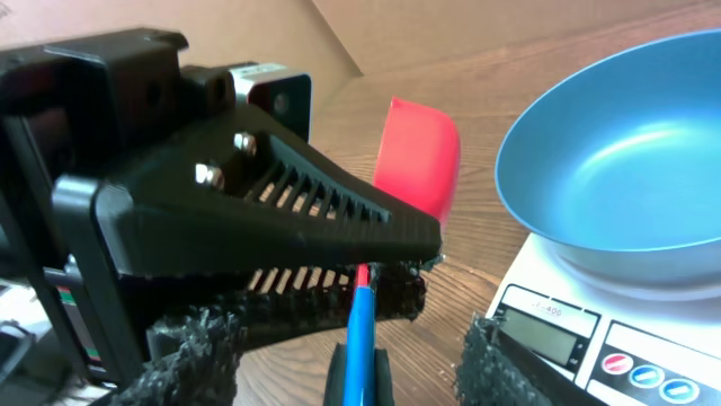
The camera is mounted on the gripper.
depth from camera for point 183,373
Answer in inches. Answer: It's about 2.5 in away.
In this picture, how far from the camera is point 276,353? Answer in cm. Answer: Roughly 45.1 cm.
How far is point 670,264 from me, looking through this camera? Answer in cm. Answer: Its depth is about 17.5 cm.
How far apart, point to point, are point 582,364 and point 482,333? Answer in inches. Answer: Estimated: 7.6 in.
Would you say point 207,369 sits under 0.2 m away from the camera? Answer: Yes
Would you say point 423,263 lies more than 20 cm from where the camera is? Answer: No
